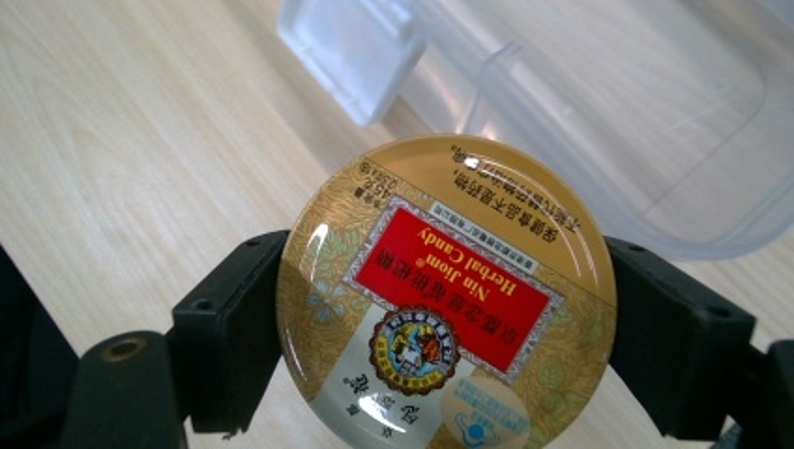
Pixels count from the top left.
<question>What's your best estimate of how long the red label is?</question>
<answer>3.4 centimeters.</answer>
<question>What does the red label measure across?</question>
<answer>1.3 centimeters.</answer>
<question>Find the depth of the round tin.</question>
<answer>7.9 centimeters.</answer>
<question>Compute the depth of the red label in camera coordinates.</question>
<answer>7.9 centimeters.</answer>
